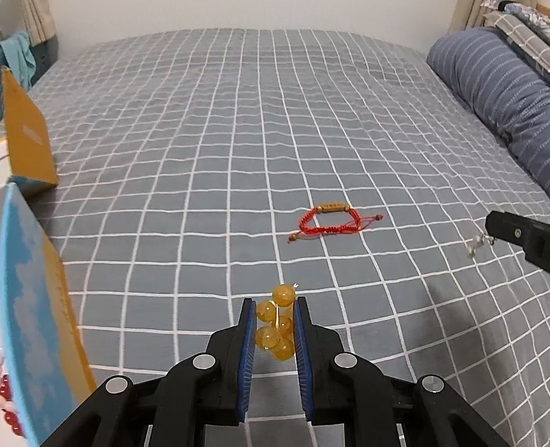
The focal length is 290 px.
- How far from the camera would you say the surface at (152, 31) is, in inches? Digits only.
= 32.2
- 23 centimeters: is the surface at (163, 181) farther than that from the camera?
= yes
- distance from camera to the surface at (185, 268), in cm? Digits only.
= 25.8
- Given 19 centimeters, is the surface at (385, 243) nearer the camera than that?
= no
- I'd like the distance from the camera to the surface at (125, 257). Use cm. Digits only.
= 25.9
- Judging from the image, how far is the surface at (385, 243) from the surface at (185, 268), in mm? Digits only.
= 213
